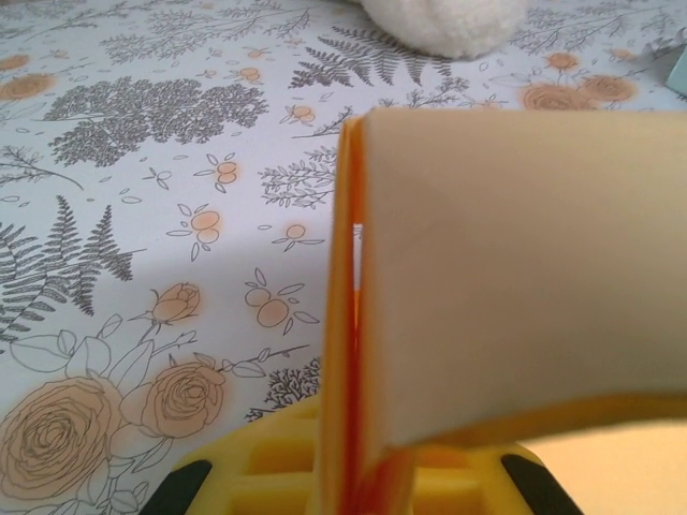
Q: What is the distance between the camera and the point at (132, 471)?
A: 0.128 m
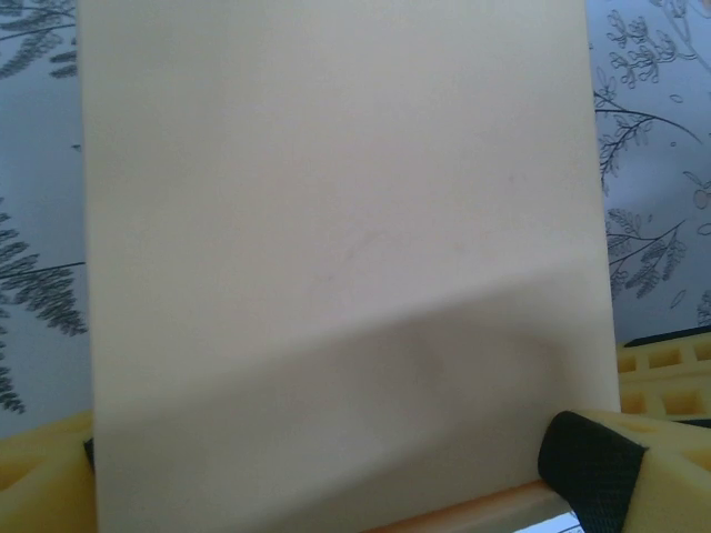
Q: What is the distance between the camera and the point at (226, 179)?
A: 0.071 m
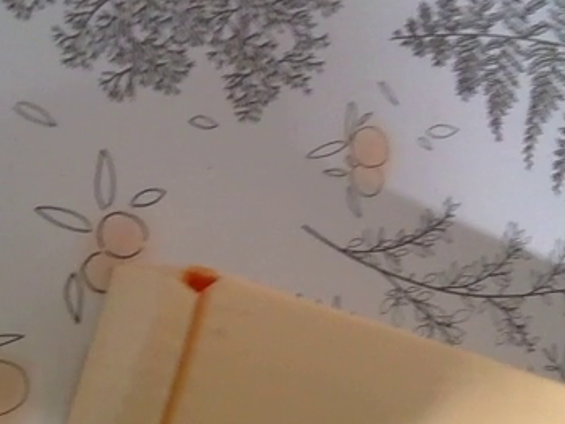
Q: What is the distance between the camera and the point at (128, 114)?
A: 0.125 m
